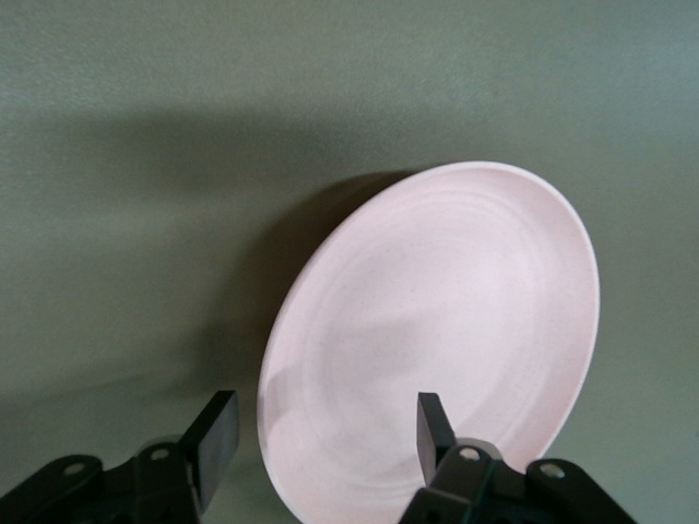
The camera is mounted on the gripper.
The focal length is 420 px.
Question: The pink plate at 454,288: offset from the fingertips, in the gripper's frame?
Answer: Right by 6.5 centimeters / up by 4.5 centimeters / forward by 6.6 centimeters

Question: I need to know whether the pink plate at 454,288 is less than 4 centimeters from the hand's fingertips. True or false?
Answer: False

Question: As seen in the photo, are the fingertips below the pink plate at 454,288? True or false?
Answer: True

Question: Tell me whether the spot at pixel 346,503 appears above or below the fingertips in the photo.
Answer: Below

